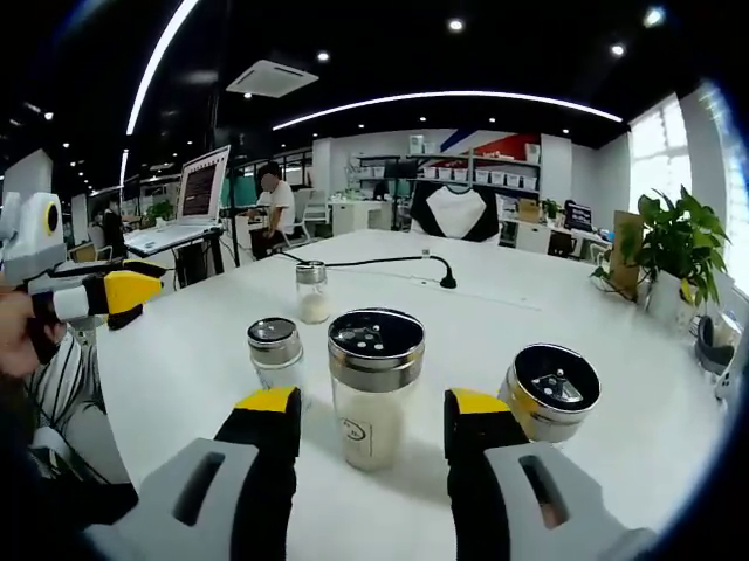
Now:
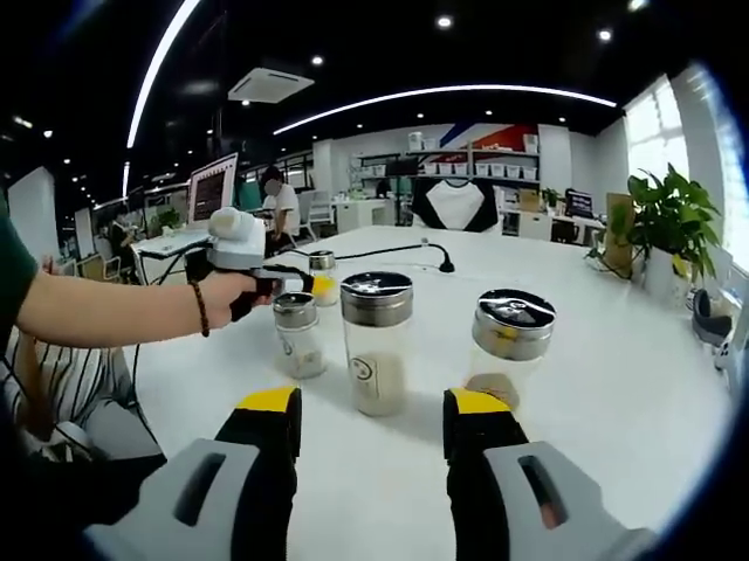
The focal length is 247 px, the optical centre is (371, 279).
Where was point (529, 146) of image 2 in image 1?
[530, 156]
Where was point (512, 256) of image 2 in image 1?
[516, 272]
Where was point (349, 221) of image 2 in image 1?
[344, 222]
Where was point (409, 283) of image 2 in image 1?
[415, 334]
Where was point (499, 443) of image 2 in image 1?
on the gripper
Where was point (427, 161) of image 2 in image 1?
[427, 165]
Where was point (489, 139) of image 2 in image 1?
[491, 147]
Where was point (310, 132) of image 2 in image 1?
[311, 129]
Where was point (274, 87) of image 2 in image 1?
[277, 81]
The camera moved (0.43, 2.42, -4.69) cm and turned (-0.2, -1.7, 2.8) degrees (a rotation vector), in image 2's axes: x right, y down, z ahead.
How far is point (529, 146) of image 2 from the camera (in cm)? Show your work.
Same point in image 1: (530, 156)
Lens distortion: too large to triangulate
Depth ≈ 353.5 cm
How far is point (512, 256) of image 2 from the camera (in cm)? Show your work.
Same point in image 1: (516, 272)
Lens distortion: too large to triangulate
Depth ≈ 65.9 cm
